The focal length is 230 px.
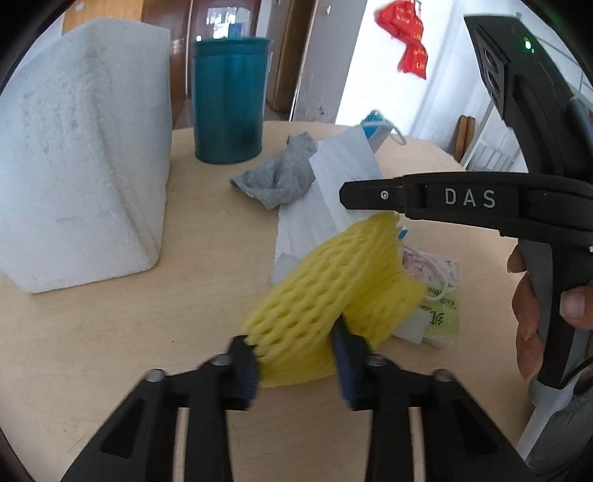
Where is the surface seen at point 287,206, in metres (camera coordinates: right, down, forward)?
(-0.009, -0.045, 0.195)

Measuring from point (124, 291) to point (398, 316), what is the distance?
0.175 metres

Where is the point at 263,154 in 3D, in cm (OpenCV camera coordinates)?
(-4.2, -12.5, 25.5)

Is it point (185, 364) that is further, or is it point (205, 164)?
point (205, 164)

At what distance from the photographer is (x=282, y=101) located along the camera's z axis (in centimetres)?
235.6

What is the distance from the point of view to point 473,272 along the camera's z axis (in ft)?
0.627

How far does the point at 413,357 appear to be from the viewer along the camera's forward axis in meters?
0.130

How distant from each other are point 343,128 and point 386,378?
1.331ft

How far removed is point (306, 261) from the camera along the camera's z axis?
11.1cm

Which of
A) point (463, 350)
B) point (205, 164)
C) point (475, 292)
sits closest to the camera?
point (463, 350)

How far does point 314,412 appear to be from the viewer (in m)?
0.104

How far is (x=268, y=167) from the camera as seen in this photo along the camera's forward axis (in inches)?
7.90

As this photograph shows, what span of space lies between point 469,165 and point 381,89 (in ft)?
2.852

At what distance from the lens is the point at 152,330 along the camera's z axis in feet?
0.378

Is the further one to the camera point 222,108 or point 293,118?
point 293,118

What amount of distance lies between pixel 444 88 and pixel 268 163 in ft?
6.880

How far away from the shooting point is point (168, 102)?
164 mm

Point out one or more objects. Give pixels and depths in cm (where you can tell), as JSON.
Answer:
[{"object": "grey cloth", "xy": [278, 178], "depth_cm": 19.4}, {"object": "green packet", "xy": [441, 312], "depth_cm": 13.5}, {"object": "round wooden table", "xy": [111, 352], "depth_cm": 9.9}, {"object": "yellow foam net sleeve", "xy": [326, 293]}]
